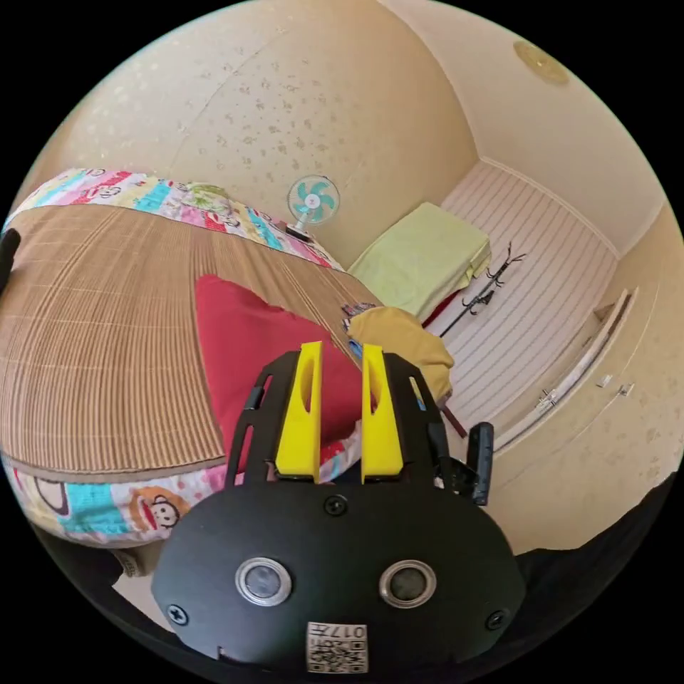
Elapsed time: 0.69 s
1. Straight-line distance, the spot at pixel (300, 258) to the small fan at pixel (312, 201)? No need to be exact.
0.8 m
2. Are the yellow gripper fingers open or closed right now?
The gripper is open, with a gap between its yellow fingers.
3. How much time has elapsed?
The elapsed time is 0.69 s.
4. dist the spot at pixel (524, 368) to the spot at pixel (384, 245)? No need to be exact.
2.2 m
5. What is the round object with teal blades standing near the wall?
It is an electric fan.
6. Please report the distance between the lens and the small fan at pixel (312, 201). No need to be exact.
1.4 m
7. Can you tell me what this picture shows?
A fisheye view from a black gripper with yellow fingers shows a bedroom with a bed covered by a brown striped mat, a red cushion or pillow, a fan and patterned beige walls.
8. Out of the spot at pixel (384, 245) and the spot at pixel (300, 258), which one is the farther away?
The spot at pixel (384, 245)
